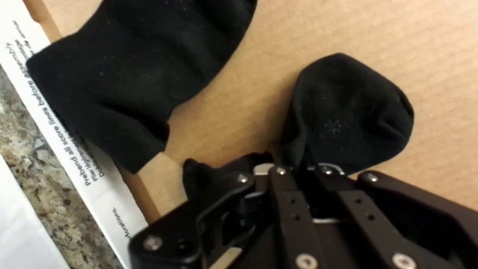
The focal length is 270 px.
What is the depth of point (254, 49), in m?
0.171
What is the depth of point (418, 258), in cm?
7.1
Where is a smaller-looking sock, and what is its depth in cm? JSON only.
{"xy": [350, 116], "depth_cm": 15.9}
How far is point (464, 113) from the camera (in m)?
0.171
